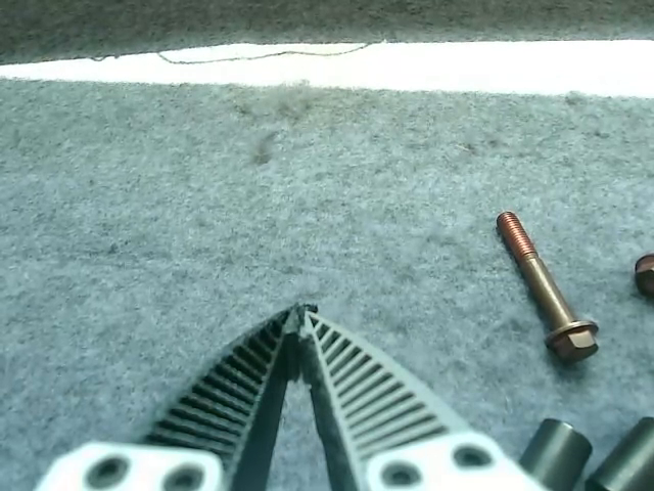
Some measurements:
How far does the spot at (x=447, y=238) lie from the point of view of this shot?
Its depth is about 9.0 inches.
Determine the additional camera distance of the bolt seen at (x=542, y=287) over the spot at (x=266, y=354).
About 3.6 inches further away.
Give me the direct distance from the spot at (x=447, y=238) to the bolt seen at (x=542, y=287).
They're about 1.9 inches apart.
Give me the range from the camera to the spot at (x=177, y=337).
8.2 inches from the camera.
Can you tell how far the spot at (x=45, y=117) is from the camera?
It's 12.2 inches away.
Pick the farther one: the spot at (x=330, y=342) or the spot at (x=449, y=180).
It's the spot at (x=449, y=180).
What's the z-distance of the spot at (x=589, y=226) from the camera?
9.0 inches.
